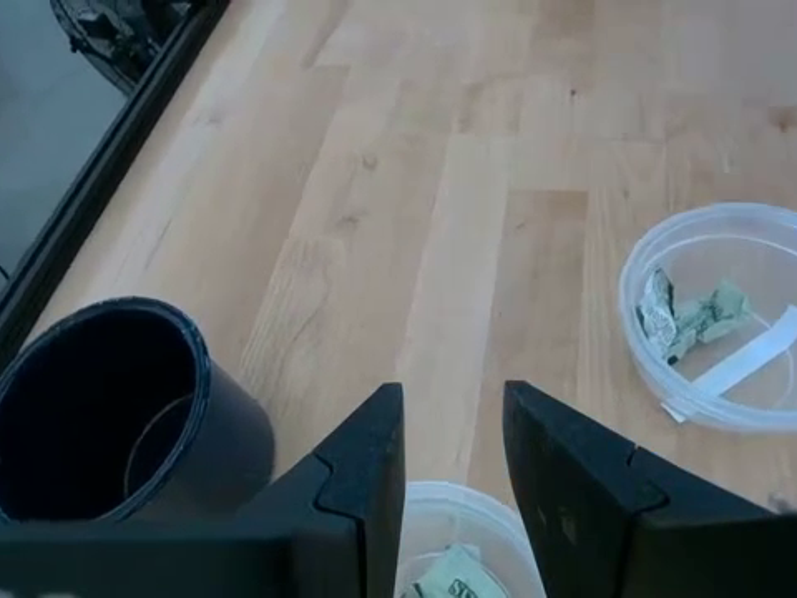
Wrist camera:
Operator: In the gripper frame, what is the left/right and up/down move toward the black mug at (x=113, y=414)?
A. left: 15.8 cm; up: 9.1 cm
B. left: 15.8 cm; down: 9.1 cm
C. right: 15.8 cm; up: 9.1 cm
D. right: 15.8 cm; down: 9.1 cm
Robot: B
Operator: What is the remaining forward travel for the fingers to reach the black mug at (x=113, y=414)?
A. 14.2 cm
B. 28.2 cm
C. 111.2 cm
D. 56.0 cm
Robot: A
